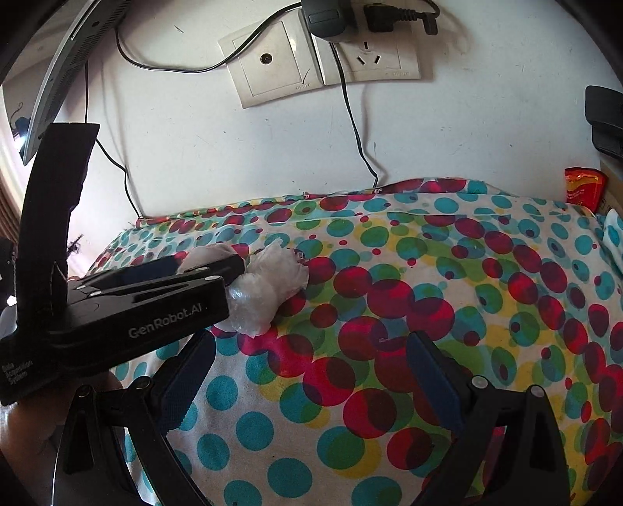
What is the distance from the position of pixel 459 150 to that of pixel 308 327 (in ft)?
0.70

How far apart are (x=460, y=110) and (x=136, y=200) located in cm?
48.6

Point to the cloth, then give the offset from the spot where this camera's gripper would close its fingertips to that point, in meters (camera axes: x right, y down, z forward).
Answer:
[389, 273], offset (0.055, -0.030, 0.034)

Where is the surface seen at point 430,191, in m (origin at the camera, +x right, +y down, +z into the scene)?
(0.121, -0.074, 0.213)

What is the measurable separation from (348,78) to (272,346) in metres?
0.22

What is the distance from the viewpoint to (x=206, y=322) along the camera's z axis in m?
0.10

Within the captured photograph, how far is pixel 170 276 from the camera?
10.3 centimetres

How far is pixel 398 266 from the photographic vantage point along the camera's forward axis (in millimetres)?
165

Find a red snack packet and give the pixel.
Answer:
[582, 189]

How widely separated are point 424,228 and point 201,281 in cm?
16.9

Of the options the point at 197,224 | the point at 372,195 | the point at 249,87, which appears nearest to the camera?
the point at 249,87

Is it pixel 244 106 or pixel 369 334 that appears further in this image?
pixel 244 106

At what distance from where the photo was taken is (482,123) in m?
0.15

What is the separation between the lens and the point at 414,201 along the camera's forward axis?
210mm

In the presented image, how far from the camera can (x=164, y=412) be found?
0.06 meters

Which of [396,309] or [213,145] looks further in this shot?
[213,145]

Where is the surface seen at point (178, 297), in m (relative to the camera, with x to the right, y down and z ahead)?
(-0.053, 0.013, 0.085)

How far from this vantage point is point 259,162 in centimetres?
24.7

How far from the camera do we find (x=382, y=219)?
0.20 metres
